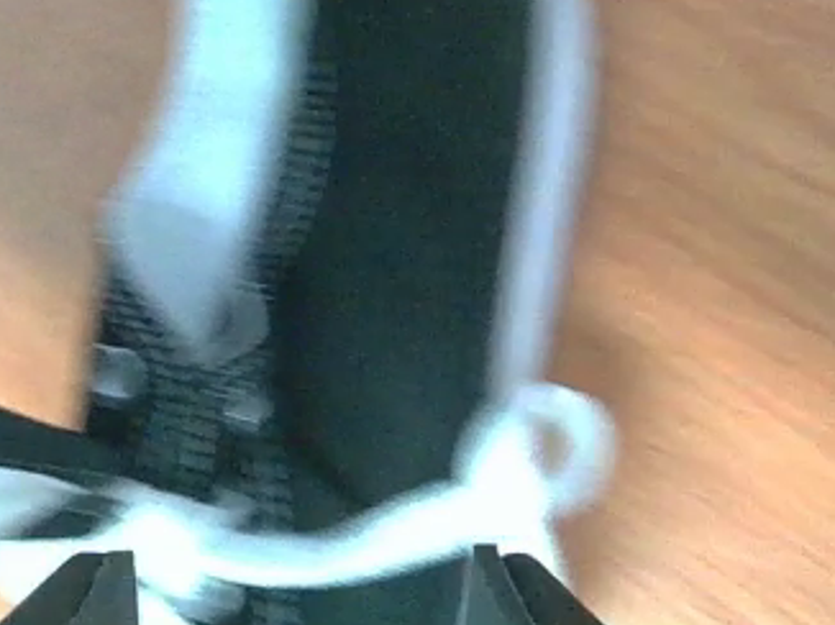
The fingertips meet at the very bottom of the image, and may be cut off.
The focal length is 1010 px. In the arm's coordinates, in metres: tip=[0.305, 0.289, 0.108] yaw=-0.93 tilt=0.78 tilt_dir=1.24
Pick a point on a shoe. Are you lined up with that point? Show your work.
Shoe: at (341, 208)
Going straight down, the gripper lands at: (563, 520)
Gap right in the picture ~ -0.028 m
Gap up in the picture ~ 0.052 m
Picture right, in the arm's axes = (cos(yaw), sin(yaw)) = (cos(-0.93), sin(-0.93)) = (0.598, -0.802)
Picture up, in the arm's axes = (-sin(yaw), cos(yaw)) = (0.802, 0.598)
Move = gap right * picture right + gap up * picture up = -0.028 * (0.598, -0.802) + 0.052 * (0.802, 0.598) = (0.025, 0.054) m
Target = tip + move = (0.305, 0.289) + (0.025, 0.054) = (0.330, 0.343) m
Distance to move = sqrt(0.025**2 + 0.054**2) = 0.060 m
Lined up (within 0.02 m)? 0.060 >= 0.02, so no
